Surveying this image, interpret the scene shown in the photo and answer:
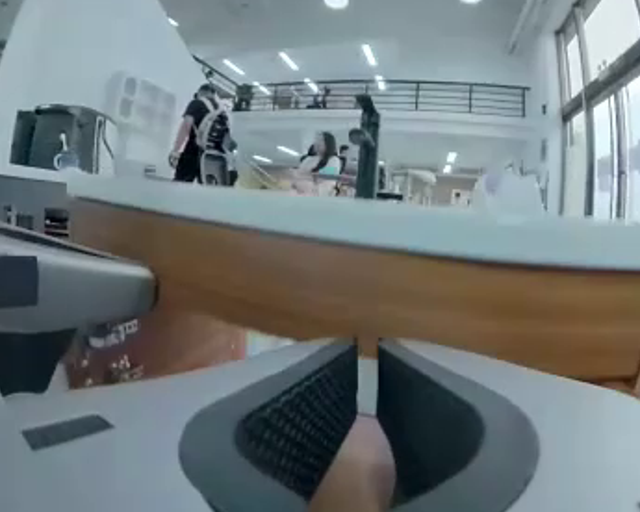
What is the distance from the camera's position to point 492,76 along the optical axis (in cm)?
462.6

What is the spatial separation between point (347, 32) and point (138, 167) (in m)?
5.75

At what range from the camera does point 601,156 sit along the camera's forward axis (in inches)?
97.90

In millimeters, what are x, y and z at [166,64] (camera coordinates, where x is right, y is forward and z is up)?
(-2492, 3500, 2770)

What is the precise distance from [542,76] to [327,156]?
16.070 feet

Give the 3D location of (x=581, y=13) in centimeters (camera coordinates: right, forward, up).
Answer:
(415.6, 221.8, 381.3)

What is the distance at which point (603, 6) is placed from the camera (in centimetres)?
166.7

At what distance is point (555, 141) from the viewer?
354.2 cm

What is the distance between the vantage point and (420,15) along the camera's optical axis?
4511mm

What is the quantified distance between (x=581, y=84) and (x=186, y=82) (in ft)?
21.59

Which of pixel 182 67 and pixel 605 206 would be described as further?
pixel 182 67

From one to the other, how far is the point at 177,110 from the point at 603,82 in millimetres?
6348

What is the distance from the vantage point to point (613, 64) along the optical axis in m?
1.78

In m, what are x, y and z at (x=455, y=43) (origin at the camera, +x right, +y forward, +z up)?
(3.006, 4.764, 4.857)

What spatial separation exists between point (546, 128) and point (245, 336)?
224.75 inches

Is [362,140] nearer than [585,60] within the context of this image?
Yes

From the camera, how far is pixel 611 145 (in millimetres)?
2238

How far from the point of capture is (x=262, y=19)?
227.48 inches

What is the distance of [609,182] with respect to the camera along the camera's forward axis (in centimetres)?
238.9

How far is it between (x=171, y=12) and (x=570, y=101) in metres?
9.82
